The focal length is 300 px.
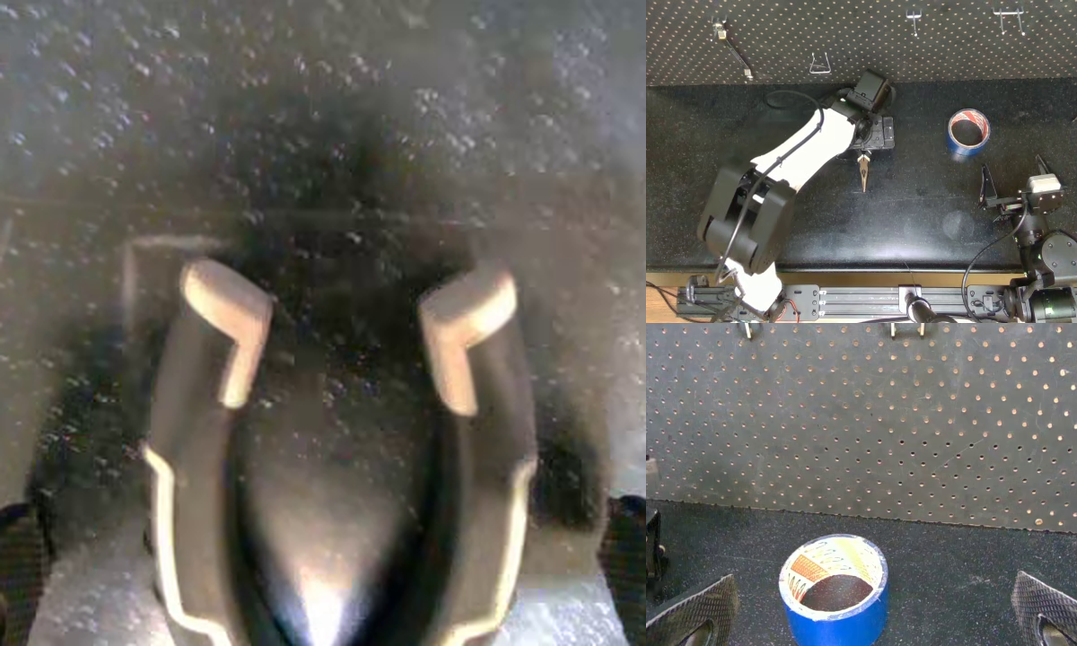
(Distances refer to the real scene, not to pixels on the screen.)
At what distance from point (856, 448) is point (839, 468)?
34mm

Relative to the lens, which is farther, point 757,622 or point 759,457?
point 759,457

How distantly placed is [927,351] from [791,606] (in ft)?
0.85

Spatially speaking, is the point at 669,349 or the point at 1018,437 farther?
the point at 669,349

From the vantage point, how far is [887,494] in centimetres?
36.5

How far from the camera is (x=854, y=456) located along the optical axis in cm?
35.1

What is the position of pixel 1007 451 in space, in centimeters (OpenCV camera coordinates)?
(15.9, -3.6, 31.2)

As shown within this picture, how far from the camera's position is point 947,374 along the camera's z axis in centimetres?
29.2

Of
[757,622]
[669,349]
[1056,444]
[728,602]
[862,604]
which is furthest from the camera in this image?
[669,349]

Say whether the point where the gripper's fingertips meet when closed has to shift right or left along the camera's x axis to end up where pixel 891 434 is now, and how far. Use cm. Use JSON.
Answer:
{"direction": "right", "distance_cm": 2.9}

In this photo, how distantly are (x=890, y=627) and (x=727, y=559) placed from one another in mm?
195

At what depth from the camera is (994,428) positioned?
304mm

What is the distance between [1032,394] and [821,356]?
0.22 meters

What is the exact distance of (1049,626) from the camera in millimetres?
77

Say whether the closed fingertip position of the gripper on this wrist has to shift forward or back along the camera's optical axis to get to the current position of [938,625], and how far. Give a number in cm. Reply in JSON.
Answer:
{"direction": "forward", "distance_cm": 14.8}

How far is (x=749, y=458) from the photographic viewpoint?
1.255ft

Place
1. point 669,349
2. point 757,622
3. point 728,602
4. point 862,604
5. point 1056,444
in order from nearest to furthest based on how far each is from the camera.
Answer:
point 728,602, point 862,604, point 757,622, point 1056,444, point 669,349

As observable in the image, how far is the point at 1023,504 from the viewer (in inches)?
13.12

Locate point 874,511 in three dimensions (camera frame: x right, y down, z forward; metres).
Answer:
(0.017, 0.035, 0.378)

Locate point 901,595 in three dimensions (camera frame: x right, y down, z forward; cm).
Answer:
(3.8, 10.5, 27.6)

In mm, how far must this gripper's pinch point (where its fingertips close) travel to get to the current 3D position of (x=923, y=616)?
186

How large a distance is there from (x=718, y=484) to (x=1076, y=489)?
0.44m

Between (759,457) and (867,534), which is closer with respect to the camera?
(867,534)

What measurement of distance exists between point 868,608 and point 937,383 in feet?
0.73

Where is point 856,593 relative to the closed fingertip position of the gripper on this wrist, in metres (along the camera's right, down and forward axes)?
(-0.010, 0.073, 0.183)

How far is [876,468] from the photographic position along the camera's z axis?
352 millimetres

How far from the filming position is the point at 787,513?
399 millimetres
